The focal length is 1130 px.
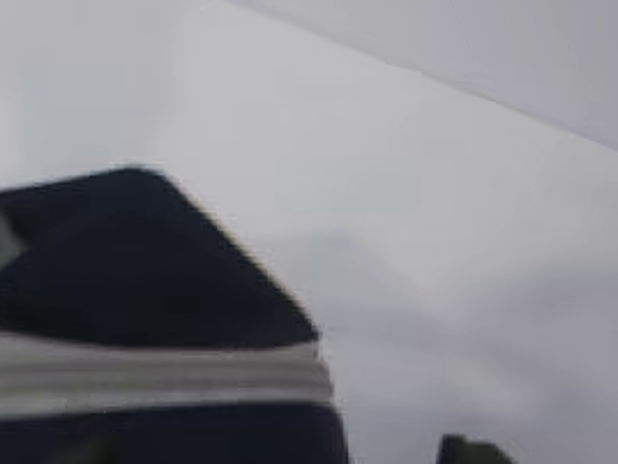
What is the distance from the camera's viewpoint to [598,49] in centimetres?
47.9

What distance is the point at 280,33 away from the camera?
58.6 cm

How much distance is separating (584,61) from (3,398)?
36.4 centimetres

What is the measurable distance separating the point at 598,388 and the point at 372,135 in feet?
0.552

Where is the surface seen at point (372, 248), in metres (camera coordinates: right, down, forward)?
(0.026, 0.007, 0.473)

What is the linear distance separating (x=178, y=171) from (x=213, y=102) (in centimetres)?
5.4

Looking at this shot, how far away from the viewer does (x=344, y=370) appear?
1.386 ft

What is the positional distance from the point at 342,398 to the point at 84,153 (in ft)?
0.597

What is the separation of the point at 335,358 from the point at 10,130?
0.668 ft

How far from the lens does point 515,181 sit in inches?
19.89

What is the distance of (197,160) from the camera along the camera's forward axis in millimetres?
514

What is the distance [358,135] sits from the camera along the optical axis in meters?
0.528

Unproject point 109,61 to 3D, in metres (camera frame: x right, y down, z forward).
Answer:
(-0.100, -0.085, 0.569)

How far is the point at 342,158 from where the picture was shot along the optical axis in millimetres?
515

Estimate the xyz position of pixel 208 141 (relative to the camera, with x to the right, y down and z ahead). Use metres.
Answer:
(-0.047, -0.042, 0.524)

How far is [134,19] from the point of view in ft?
1.956

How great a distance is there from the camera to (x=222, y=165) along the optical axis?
51.2 centimetres

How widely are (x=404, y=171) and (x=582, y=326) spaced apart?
11.2cm
